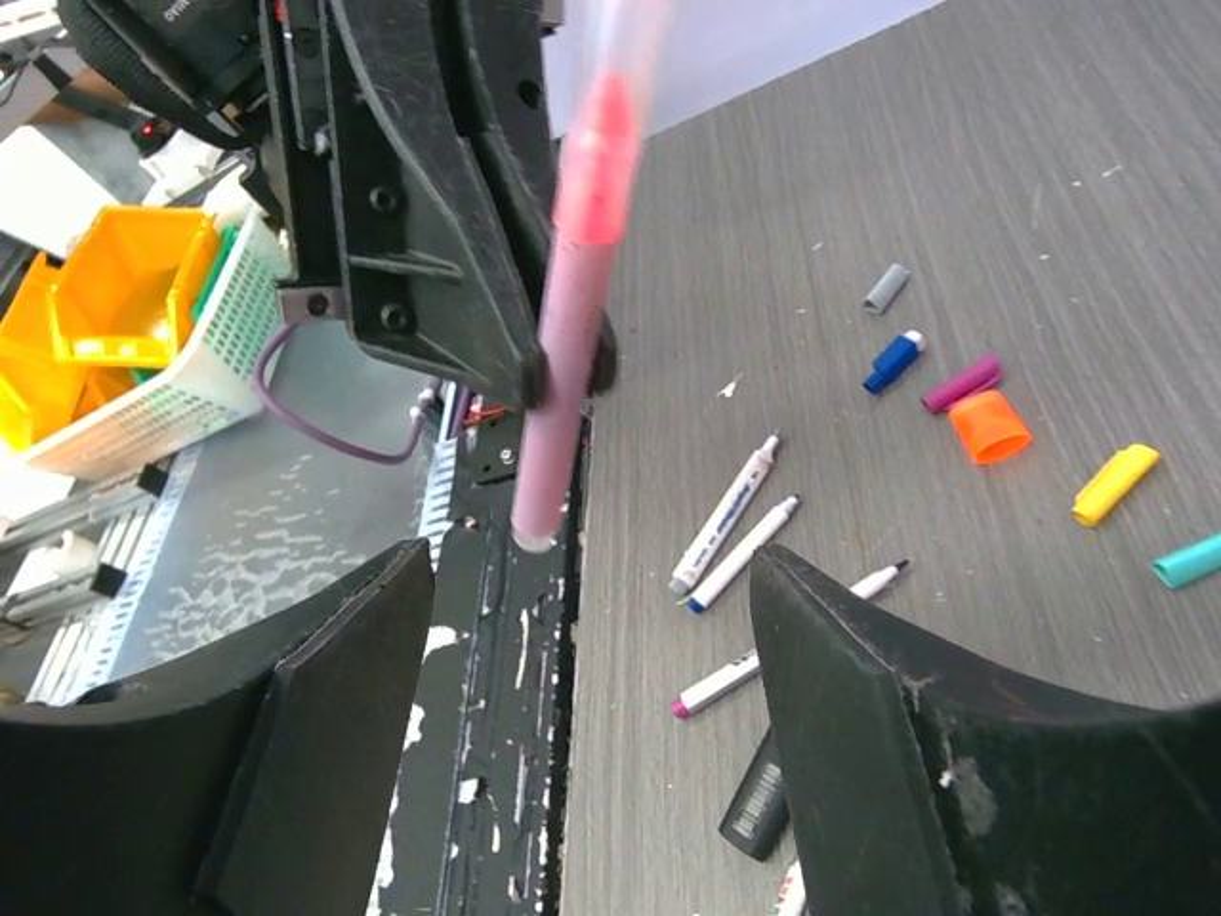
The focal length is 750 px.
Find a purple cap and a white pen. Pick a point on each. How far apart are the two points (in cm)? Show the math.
Purple cap: pixel (981, 376), depth ≈ 38.3 cm
White pen: pixel (756, 468), depth ≈ 42.3 cm
Gap across the image ≈ 11.8 cm
Depth gap = 42.3 - 38.3 = 4.0 cm
Straight-line distance = √(gap across the image² + depth gap²) = √(11.8² + 4.0²) = 12.5 cm
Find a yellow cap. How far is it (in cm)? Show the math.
Location: (1130, 462)
Edge pixels: (1076, 519), (1147, 447)
Span in pixels = √((1147 - 1076)² + (519 - 447)²) = 101 px
Actual span ≈ 4.4 cm
Distance from the camera = focal length × actual span / span in pixels = 750 × 4.4 / 101 = 32.7 cm
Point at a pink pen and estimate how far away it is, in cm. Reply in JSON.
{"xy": [600, 153], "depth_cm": 12.2}
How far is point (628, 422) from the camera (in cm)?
50.3
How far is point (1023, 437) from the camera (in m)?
0.356
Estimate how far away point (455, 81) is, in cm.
18.2
